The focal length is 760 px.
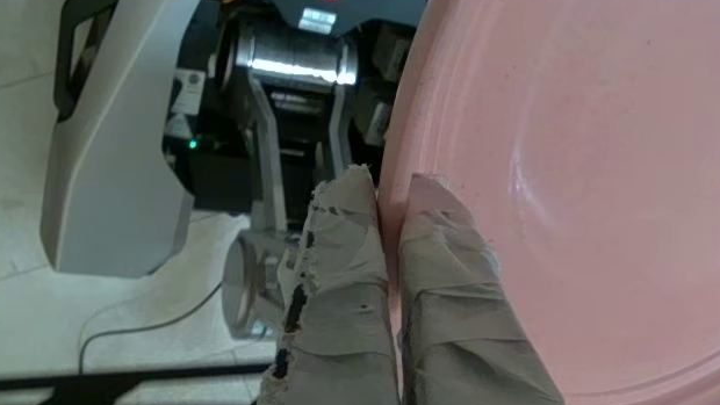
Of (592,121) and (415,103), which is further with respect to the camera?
(592,121)

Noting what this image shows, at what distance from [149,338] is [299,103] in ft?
2.226

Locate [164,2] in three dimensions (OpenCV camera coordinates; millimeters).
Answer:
(-227, -230, 875)

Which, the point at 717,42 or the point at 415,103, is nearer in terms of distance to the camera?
the point at 415,103

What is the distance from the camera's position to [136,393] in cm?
33.7

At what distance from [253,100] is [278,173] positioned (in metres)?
0.118

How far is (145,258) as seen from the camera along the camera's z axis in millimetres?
1066

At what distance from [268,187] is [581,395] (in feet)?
2.362

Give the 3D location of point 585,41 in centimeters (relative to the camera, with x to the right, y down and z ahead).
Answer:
(4.6, -3.3, 15.9)

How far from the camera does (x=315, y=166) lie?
1.009 meters

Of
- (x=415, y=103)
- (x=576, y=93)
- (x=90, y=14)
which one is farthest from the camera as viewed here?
(x=90, y=14)

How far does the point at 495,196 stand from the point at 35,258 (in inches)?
50.27

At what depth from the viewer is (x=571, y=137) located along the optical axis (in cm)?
16.8

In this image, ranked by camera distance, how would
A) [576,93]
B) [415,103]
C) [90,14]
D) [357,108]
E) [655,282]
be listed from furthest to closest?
[357,108] > [90,14] > [655,282] > [576,93] > [415,103]

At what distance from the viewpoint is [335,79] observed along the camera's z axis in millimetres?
1019

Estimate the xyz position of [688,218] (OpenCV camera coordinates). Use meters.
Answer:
(0.082, 0.004, 0.194)

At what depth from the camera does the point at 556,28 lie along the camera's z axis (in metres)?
0.153

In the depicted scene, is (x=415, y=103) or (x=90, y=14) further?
(x=90, y=14)

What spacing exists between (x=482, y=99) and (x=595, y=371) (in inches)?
3.35

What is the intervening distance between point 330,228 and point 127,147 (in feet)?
2.917

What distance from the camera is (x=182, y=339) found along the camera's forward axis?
1.474m

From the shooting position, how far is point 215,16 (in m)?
0.940

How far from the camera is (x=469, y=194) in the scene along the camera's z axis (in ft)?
0.516
